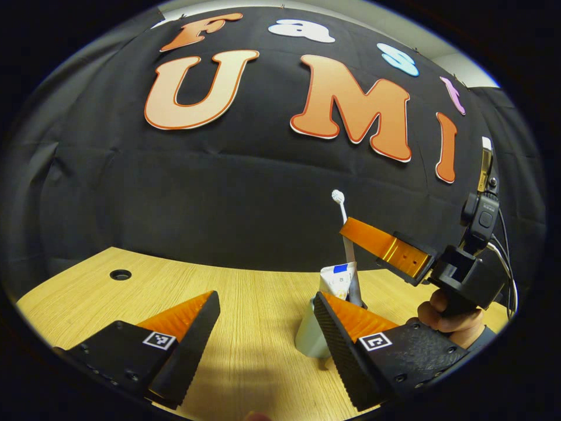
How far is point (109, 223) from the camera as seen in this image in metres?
0.414

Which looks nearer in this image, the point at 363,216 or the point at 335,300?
the point at 335,300

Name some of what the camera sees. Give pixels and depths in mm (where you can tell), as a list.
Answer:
- white toothpaste tube [338,281]: 191 mm
- pale cup [310,337]: 215 mm
- wooden table [250,320]: 297 mm
- white toothbrush [342,211]

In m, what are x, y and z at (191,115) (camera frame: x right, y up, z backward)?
(-0.220, 0.279, -0.381)

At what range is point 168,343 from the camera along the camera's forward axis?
0.055 metres

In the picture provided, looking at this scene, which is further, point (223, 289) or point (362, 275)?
point (362, 275)

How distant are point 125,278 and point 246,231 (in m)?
0.360

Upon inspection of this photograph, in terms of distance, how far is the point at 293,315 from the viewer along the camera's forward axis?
0.331 m

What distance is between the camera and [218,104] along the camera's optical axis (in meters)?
0.383

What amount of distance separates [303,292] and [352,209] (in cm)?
28.7

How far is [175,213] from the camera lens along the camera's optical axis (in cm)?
44.2

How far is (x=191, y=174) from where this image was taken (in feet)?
1.390

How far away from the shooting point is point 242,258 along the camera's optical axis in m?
0.500

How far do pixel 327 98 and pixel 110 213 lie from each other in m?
0.749

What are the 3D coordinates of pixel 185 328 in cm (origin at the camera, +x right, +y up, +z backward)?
(-5.4, -7.9, -7.8)

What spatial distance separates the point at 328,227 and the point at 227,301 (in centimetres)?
33.7

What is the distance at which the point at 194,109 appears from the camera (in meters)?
0.378

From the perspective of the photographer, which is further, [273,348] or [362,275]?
[362,275]
